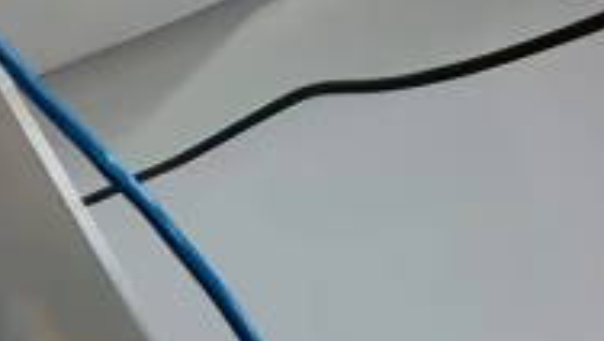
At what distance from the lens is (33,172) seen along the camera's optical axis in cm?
36.4

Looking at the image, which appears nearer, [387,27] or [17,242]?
[17,242]

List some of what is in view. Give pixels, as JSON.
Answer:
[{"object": "cable", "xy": [88, 149]}]

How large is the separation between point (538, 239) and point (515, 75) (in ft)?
0.78

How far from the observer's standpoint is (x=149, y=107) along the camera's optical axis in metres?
1.20

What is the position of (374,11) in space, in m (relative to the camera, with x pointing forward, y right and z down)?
(1.307, 0.095, -0.207)

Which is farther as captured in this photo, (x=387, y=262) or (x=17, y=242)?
(x=387, y=262)

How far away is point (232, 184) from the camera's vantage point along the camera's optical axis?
1.15 metres

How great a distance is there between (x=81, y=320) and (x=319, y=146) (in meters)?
0.86

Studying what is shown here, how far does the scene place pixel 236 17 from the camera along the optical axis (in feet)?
4.20

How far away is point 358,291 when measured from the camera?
3.582 feet

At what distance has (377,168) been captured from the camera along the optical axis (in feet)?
3.88

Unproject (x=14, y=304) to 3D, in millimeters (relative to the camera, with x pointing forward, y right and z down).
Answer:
(337, -101, 47)

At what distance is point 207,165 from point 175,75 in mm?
137

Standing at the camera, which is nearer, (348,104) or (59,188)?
(59,188)

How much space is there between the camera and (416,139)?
1.21 meters

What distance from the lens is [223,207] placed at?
1132 millimetres

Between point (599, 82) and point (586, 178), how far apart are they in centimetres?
15.0
